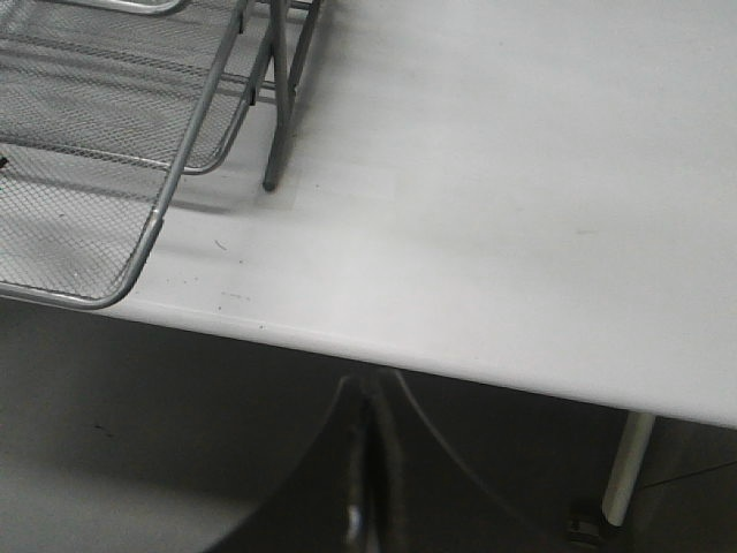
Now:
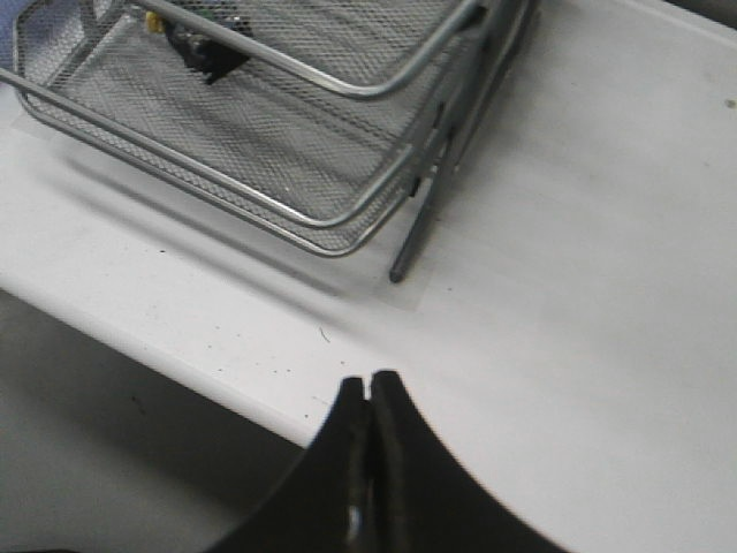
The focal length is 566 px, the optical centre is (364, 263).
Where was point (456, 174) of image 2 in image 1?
[298, 95]
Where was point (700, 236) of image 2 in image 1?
[505, 98]
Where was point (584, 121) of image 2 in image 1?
[396, 32]
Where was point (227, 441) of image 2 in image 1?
[196, 440]
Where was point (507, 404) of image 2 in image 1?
[380, 257]
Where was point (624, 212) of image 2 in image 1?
[443, 94]
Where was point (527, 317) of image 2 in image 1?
[383, 190]
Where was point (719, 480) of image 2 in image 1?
[552, 267]
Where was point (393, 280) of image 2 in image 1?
[267, 190]
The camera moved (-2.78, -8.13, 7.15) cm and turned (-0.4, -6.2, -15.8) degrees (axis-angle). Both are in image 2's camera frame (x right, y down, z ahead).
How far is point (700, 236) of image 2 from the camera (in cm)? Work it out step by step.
In image 1: (505, 98)
Lens distortion: small
Corrected for the turn = (505, 98) rotated by (0.4, 6.2, 15.8) degrees = (614, 142)
Disparity in y = 142 − 236 = -94 px
Pixels from centre = 142 − 263 = -121 px
Depth = (focal length × move down − pixels from centre × move ahead) ÷ disparity = (566 × (-8.13) − (-121) × 7.15) ÷ (-94) = (-4601.58 − (-865.15)) ÷ (-94) = -3736.43 ÷ (-94) = 39.7 cm
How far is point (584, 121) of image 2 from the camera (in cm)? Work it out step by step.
In image 1: (396, 32)
Lens distortion: small
Corrected for the turn = (396, 32) rotated by (0.4, 6.2, 15.8) degrees = (521, 50)
Disparity in y = 50 − 121 = -71 px
Pixels from centre = 50 − 263 = -213 px
Depth = (focal length × move down − pixels from centre × move ahead) ÷ disparity = (566 × (-8.13) − (-213) × 7.15) ÷ (-71) = (-4601.58 − (-1522.95)) ÷ (-71) = -3078.63 ÷ (-71) = 43.4 cm
